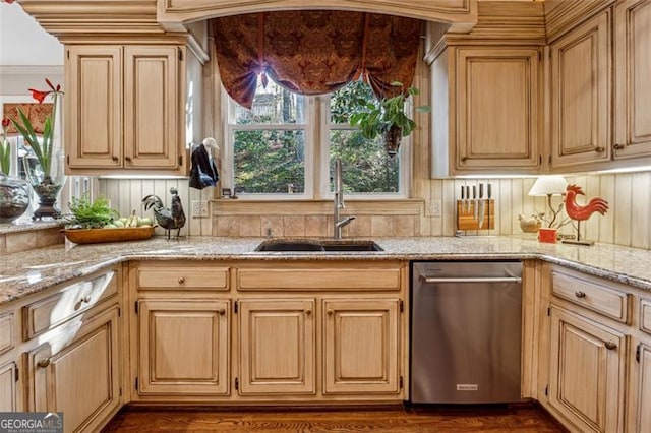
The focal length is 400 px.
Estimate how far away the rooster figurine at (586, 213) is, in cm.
237.1
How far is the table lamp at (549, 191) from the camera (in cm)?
258.4
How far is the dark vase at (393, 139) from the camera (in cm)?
258.2
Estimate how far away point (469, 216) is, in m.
2.814
